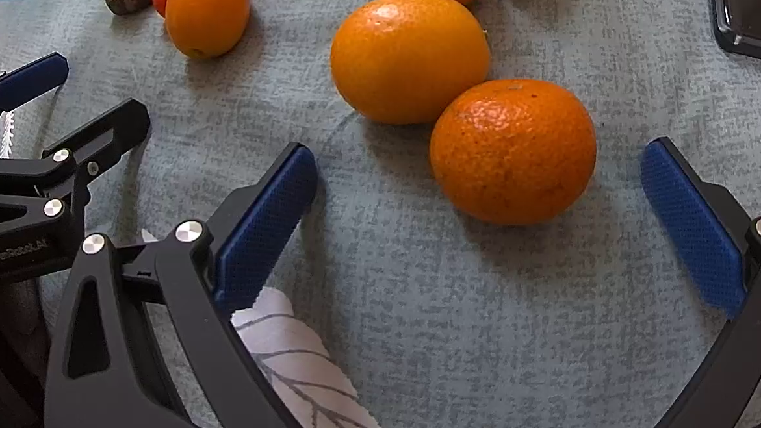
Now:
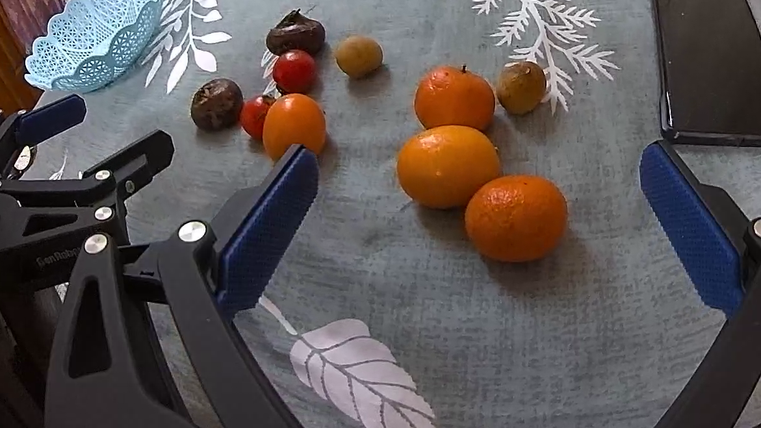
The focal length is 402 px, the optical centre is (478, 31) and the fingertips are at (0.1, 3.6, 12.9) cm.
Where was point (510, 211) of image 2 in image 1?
[506, 147]
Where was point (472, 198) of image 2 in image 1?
[444, 113]
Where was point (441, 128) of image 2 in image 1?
out of view
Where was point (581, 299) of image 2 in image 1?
[602, 285]
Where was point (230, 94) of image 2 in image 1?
out of view
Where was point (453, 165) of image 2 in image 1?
[416, 56]
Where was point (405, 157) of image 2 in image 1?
[343, 38]
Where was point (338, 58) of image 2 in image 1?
out of view
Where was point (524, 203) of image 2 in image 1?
[531, 134]
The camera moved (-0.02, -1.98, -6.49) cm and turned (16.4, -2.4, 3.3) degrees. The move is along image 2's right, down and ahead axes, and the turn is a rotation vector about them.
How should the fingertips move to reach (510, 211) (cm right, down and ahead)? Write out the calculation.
In image 1: (506, 147)
Lens distortion: too large to triangulate
Depth by eye ≈ 13.6 cm
Right of the camera ≈ 1.2 cm
Down from the camera ≈ 6.6 cm
Offset = (right, down, depth) - fingertips = (1.2, 6.6, 13.6) - (0.1, 3.6, 12.9) = (1.1, 3.0, 0.7) cm
Is that point where the fingertips would close? no
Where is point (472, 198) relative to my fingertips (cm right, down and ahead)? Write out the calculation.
In image 1: (444, 113)
Lens distortion: too large to triangulate
Depth by eye ≈ 15.0 cm
Right of the camera ≈ -0.2 cm
Down from the camera ≈ 6.6 cm
Offset = (right, down, depth) - fingertips = (-0.2, 6.6, 15.0) - (0.1, 3.6, 12.9) = (-0.3, 3.0, 2.1) cm
Is that point where the fingertips would close? no
